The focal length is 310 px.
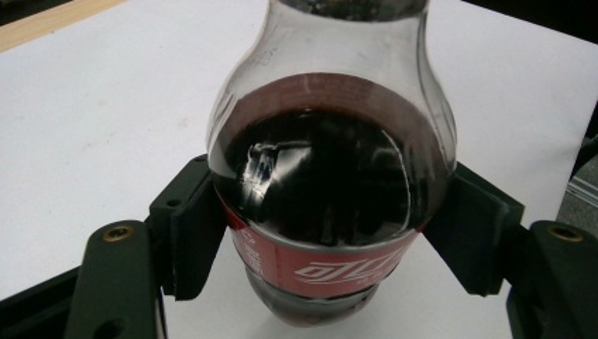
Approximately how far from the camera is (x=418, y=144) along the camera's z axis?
0.07m

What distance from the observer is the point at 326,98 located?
71 mm

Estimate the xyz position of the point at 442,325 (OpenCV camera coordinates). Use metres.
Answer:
(0.085, 0.092, 0.180)

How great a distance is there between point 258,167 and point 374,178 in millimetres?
27

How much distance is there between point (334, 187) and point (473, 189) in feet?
0.13

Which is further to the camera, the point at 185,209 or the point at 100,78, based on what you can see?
the point at 100,78

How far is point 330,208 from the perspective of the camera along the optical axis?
6.8 centimetres

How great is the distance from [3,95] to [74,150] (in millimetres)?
106

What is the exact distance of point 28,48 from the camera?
1.037 feet

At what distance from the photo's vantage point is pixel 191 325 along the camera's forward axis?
0.18 metres

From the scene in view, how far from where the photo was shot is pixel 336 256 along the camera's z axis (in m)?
0.07

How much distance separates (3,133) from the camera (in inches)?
9.85

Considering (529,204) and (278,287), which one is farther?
(529,204)

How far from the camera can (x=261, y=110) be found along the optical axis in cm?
7.4

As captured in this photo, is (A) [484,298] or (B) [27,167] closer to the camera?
(A) [484,298]

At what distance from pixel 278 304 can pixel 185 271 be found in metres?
0.05

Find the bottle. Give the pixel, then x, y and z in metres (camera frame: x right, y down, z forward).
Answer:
[332,191], at (0.007, 0.005, 0.068)

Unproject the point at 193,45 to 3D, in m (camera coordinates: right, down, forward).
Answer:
(-0.114, -0.134, 0.330)
